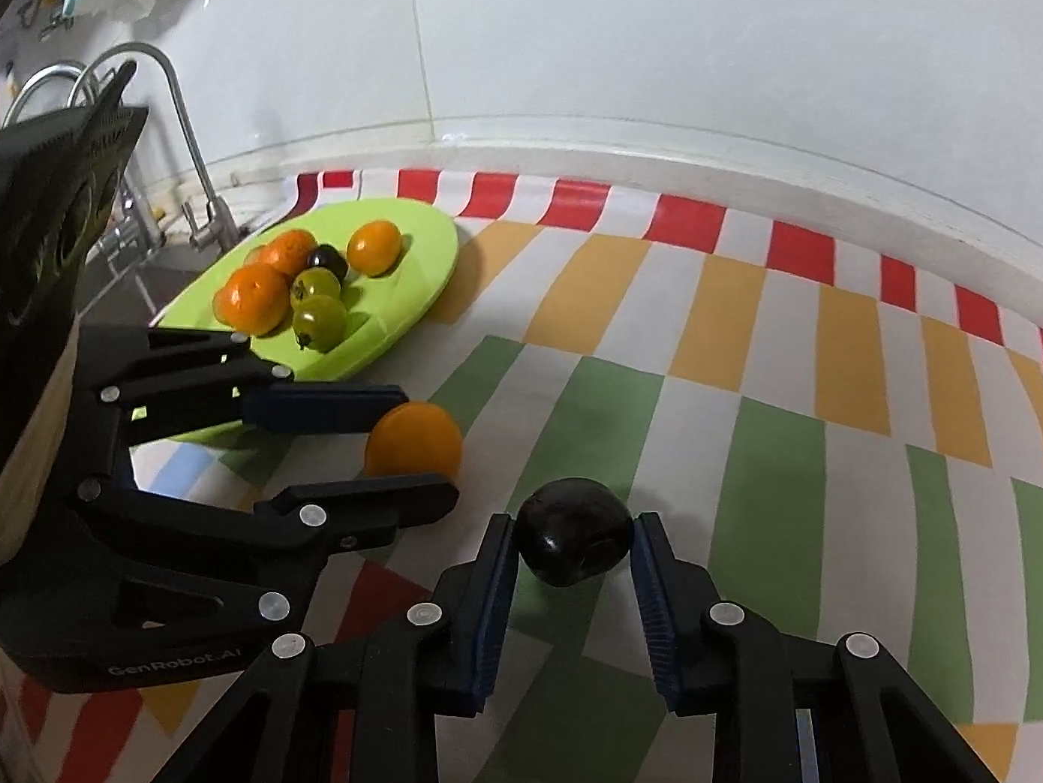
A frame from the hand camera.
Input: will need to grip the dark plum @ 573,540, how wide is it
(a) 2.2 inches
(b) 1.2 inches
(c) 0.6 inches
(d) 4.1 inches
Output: b
